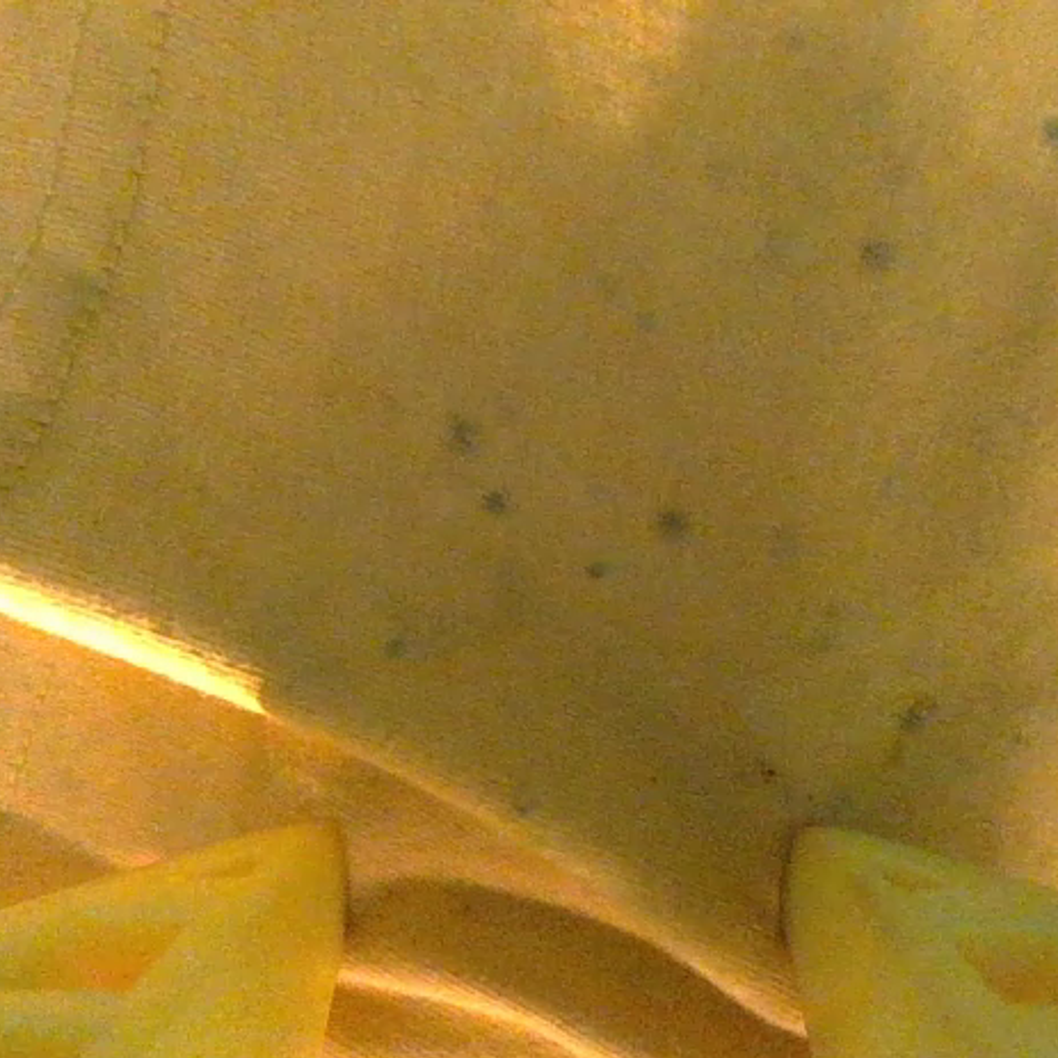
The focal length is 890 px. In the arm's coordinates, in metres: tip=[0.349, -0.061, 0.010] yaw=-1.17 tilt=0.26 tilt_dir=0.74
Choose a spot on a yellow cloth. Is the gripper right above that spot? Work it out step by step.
Yellow cloth: pixel (693, 428)
Where the gripper would land: (565, 874)
Offset right in the picture ≈ 0.012 m
Offset up in the picture ≈ 0.046 m
Picture right, in the arm's axes = (cos(yaw), sin(yaw)) = (cos(-1.17), sin(-1.17)) = (0.390, -0.921)
Picture up, in the arm's axes = (-sin(yaw), cos(yaw)) = (0.921, 0.390)
Move = offset right * picture right + offset up * picture up = 0.012 * (0.390, -0.921) + 0.046 * (0.921, 0.390) = (0.047, 0.007) m
Goal = tip + move = (0.349, -0.061) + (0.047, 0.007) = (0.396, -0.054) m
Length of the move = sqrt(0.047^2 + 0.007^2) = 0.048 m
Lined up (within 0.02 m)? 0.048 >= 0.02, so no
